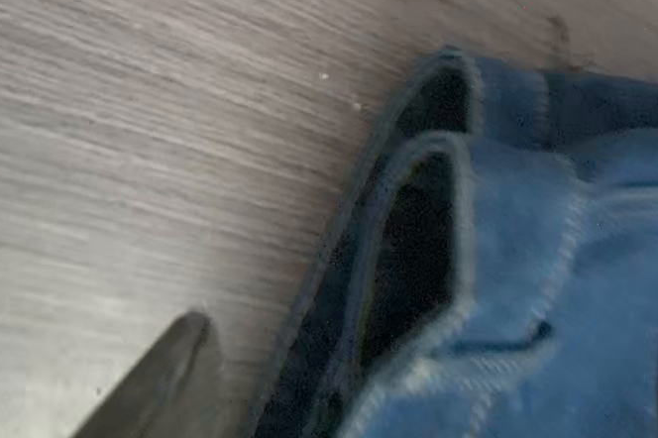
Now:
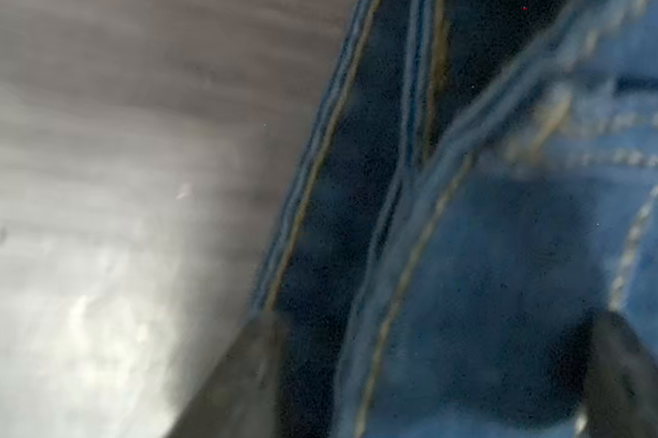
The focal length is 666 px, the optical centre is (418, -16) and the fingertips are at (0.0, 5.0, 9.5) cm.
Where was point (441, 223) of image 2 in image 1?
[360, 435]
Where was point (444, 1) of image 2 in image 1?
[374, 269]
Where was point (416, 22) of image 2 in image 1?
[358, 273]
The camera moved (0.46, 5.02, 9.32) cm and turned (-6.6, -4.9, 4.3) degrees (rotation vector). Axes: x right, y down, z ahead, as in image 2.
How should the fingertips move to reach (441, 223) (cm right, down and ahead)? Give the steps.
Match in image 1: (360, 435)
Lens distortion: small, but non-square pixels can throw off triangulation
Depth by eye ≈ 8.4 cm
Right of the camera ≈ 0.3 cm
Down from the camera ≈ 2.8 cm
From the fingertips = (right, down, depth) − fingertips = (0.3, 2.8, 8.4) − (0.0, 5.0, 9.5) = (0.3, -2.2, -1.1) cm
Between the fingers? no
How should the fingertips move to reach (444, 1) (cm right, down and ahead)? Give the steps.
Match in image 1: (374, 269)
Lens distortion: small, but non-square pixels can throw off triangulation
Depth by eye ≈ 12.5 cm
Right of the camera = (x − centre x) × depth ÷ focal length = (444 − 418) × 12.5 ÷ 666 = 0.5 cm
Down from the camera = (y − centre y) × depth ÷ focal length = (1 − (-16)) × 12.5 ÷ 666 = 0.3 cm
From the fingertips = (right, down, depth) − fingertips = (0.5, 0.3, 12.5) − (0.0, 5.0, 9.5) = (0.5, -4.7, 3.0) cm
Between the fingers? no
